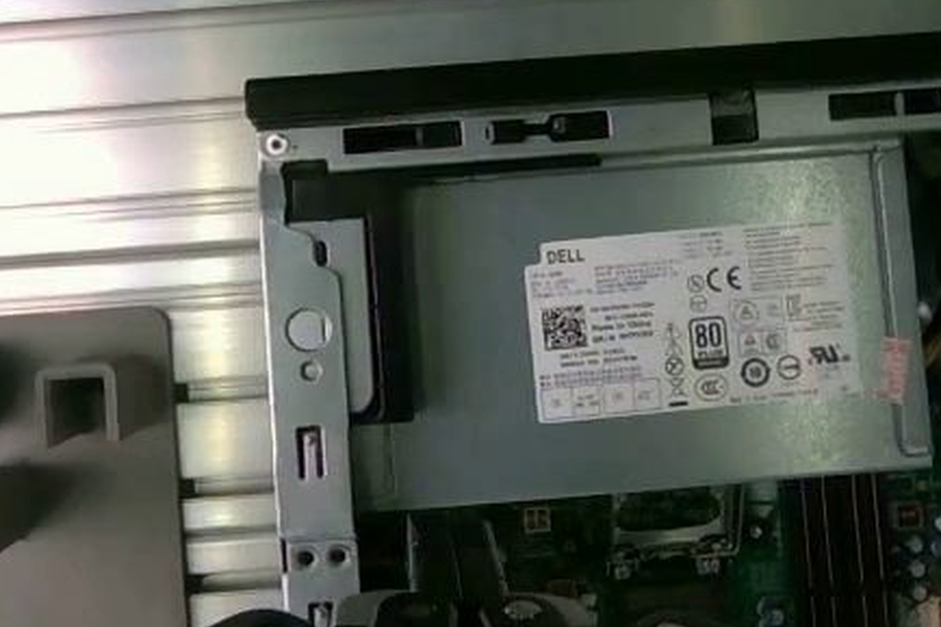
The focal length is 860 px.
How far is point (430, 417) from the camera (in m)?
0.201
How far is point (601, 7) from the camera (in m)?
0.368
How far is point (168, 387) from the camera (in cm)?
35.5
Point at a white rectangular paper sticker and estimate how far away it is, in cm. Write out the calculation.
Location: (694, 317)
Edge pixels: (529, 334), (853, 306)
Size in the image = √((853 − 529)² + (334 − 306)²) = 325 px
Physical size ≈ 7.8 cm
Distance = focal length × physical size ÷ size in the image = 860 × 7.8 ÷ 325 = 20.6 cm
